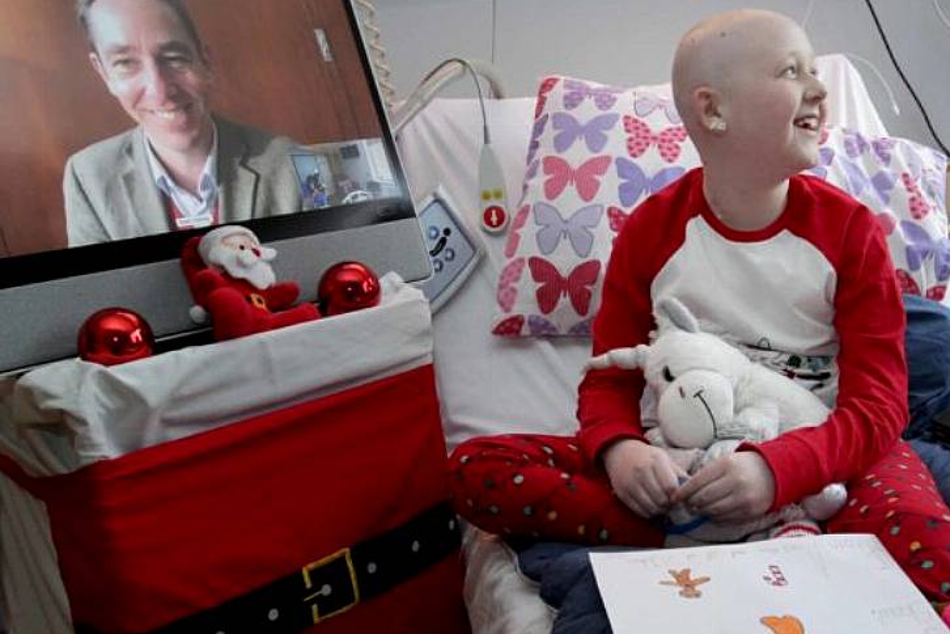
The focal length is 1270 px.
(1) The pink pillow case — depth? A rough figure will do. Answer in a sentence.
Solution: The pink pillow case sits 1.9 metres from the camera.
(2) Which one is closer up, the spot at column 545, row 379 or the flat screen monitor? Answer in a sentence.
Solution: The spot at column 545, row 379 and the flat screen monitor differ in depth, and the closer of them is the flat screen monitor.
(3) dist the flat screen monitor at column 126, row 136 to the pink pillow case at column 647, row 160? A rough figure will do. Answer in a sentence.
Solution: The Euclidean distance from the flat screen monitor at column 126, row 136 to the pink pillow case at column 647, row 160 measures 0.8 metres.
